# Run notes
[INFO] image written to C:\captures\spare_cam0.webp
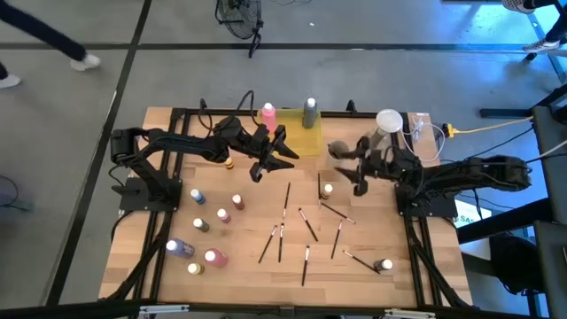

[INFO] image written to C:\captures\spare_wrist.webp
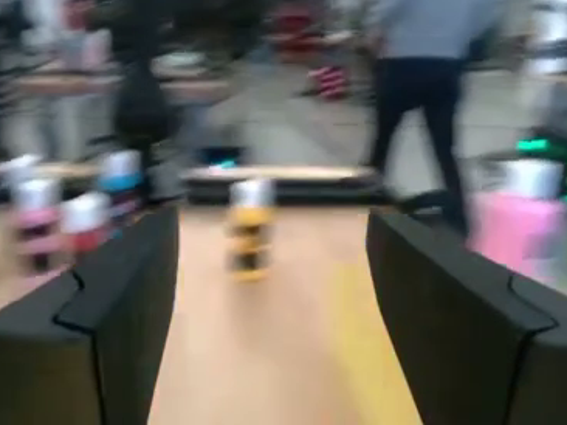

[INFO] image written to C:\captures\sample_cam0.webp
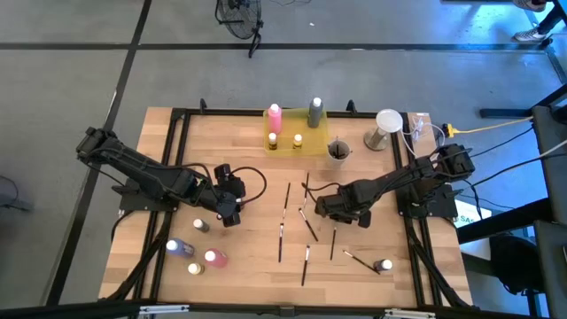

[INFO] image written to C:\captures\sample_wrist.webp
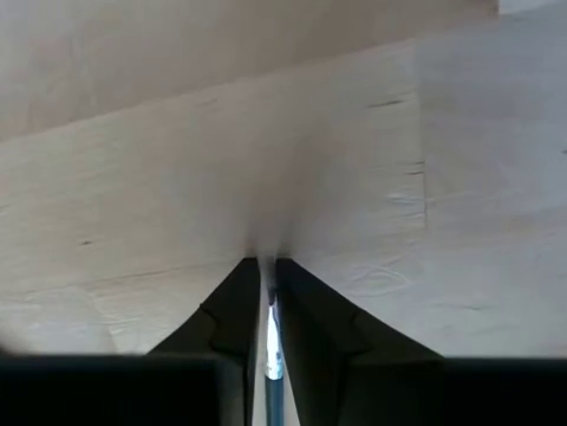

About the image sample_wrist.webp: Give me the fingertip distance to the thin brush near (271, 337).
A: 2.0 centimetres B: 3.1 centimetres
A: 2.0 centimetres
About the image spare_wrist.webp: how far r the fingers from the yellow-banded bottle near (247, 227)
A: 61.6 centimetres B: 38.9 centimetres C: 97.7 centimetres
B: 38.9 centimetres
